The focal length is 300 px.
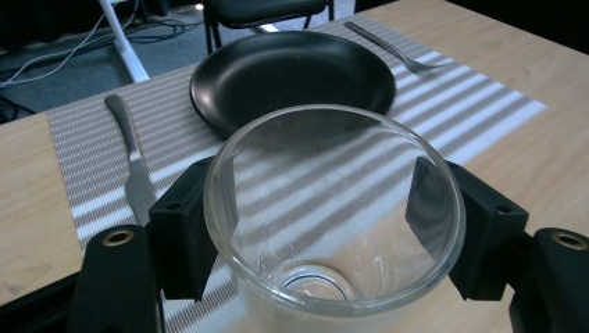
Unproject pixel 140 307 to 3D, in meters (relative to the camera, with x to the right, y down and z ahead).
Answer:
(-0.025, 0.023, 0.049)

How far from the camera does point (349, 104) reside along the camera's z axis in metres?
0.315

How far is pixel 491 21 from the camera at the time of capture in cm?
46.6

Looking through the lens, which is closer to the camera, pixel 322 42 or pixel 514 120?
pixel 514 120

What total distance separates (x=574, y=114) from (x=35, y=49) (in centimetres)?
219.6

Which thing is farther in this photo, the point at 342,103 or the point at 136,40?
the point at 136,40

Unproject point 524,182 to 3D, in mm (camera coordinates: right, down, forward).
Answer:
(201, 14, 261)

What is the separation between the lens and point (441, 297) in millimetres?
198

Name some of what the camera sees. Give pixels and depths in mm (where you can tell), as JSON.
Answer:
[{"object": "clear round drinking glass", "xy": [334, 215]}, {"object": "round black plate", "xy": [292, 77], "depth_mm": 350}, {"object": "silver table knife", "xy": [131, 156], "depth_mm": 276}]

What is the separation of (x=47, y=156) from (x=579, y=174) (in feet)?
1.603

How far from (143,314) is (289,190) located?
82 millimetres

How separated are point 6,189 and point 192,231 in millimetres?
290

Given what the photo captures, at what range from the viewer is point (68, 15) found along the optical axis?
1.554 metres

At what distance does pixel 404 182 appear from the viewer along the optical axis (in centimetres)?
9.8

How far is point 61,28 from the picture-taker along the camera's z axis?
1574mm

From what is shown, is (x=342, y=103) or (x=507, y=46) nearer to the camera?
(x=342, y=103)

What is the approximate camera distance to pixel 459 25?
0.457 m

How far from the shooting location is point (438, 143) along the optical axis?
292 mm
